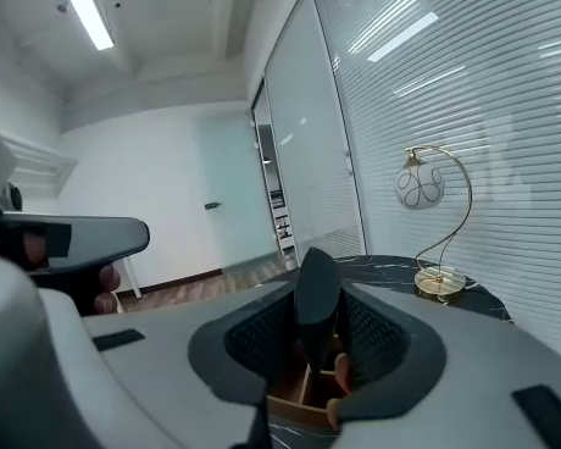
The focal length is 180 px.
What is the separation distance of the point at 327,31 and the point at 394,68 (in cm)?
53.5

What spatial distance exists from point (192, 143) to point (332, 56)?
2358 mm

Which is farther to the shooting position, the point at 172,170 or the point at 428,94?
the point at 172,170

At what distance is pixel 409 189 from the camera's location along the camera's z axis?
1.211 ft

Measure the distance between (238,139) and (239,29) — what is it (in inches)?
66.67

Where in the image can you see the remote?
(316, 295)

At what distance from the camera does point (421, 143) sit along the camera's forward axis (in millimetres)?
453

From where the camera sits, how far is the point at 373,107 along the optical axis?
58.2cm

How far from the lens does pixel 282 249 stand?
3053mm

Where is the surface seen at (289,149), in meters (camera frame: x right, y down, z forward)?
(0.062, -0.635, 1.488)

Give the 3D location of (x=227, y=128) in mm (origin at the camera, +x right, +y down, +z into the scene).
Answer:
(-836, -1373, 2525)

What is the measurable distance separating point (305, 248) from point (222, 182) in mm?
1596

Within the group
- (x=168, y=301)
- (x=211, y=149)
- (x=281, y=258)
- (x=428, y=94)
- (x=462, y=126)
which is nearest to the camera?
(x=462, y=126)

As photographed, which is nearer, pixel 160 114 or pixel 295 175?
pixel 295 175

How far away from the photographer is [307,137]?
1140 millimetres

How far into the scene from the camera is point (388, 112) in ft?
1.73

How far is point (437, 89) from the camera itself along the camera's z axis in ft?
1.07

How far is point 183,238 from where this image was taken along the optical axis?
2.62m
